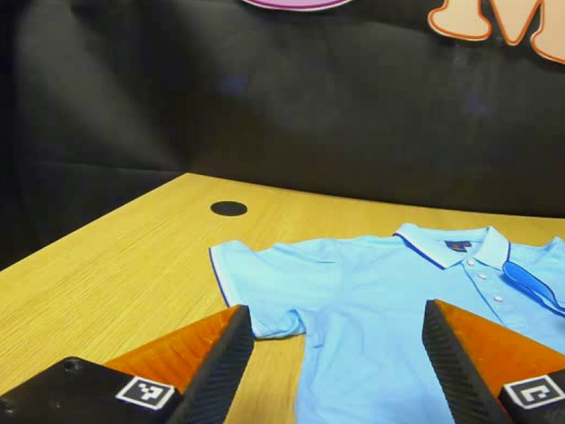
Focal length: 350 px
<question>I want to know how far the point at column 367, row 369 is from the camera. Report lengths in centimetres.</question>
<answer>21.3 centimetres</answer>
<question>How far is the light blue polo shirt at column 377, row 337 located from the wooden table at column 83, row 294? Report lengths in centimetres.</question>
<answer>24.6 centimetres</answer>
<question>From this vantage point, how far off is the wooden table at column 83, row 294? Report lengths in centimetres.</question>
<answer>26.2 centimetres</answer>
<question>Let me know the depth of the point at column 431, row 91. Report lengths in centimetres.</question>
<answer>47.9 centimetres</answer>
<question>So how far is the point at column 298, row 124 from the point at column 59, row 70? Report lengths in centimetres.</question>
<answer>48.4 centimetres</answer>
